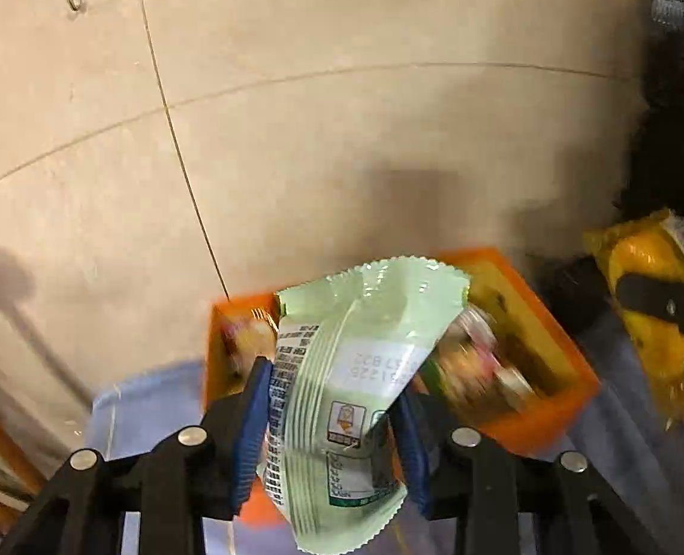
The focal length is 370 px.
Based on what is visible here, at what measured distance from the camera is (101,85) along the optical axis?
0.245 meters

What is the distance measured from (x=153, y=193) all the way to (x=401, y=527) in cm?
39.0

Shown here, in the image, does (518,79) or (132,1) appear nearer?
(132,1)

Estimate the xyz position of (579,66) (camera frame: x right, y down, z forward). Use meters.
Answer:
(0.279, -0.244, 0.311)

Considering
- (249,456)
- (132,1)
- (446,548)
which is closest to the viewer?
(249,456)

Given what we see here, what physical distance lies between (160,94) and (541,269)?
0.507 m

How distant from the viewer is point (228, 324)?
1.289 feet

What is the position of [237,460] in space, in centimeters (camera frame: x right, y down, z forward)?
(-2.3, 4.1, 7.3)

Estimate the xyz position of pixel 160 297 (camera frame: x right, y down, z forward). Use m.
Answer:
(-0.203, 0.022, 0.379)

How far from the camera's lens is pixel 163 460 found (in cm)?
6.5

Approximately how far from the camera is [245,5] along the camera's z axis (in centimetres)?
24.0

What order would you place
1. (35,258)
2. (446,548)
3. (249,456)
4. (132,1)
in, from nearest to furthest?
(249,456)
(132,1)
(446,548)
(35,258)

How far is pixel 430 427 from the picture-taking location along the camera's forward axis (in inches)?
3.35

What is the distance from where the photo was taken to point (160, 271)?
36.2 cm

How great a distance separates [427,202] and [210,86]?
0.799ft

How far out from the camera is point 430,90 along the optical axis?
0.311 meters

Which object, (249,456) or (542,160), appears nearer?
(249,456)

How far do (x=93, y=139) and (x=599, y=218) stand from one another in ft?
2.070

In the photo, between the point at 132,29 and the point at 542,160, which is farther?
the point at 542,160

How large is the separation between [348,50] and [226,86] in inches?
4.34

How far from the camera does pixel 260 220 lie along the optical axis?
35.5 cm

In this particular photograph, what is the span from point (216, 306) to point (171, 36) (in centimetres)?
28.4

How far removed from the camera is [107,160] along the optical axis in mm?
284
